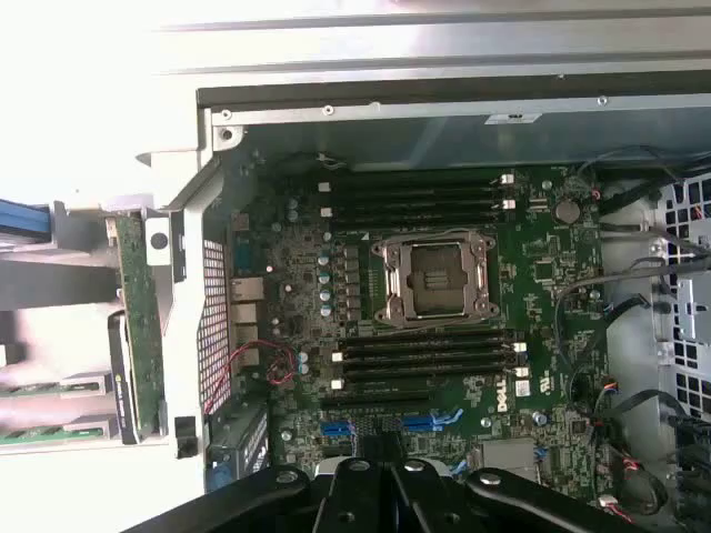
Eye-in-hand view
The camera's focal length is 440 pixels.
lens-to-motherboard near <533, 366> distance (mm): 363
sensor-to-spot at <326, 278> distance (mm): 354
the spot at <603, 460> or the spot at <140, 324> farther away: spot at <603, 460>
